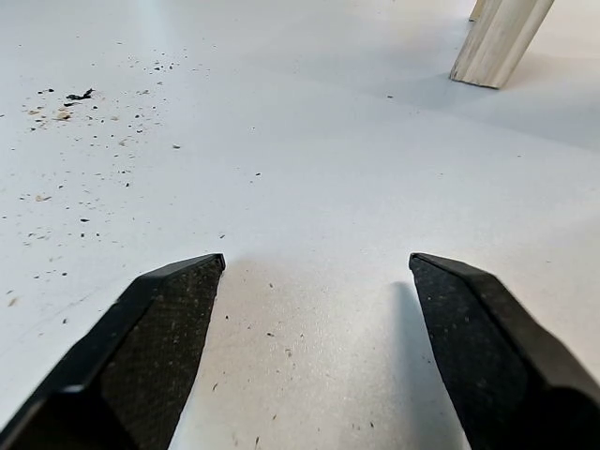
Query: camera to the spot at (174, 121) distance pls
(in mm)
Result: 170 millimetres
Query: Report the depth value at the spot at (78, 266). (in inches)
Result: 4.2 inches
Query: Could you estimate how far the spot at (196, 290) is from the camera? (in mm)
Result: 81 millimetres
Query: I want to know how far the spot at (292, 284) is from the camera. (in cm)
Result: 10.6 centimetres
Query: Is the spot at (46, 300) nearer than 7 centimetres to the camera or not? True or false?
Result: False
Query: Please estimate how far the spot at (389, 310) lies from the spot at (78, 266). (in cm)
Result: 11.7 centimetres
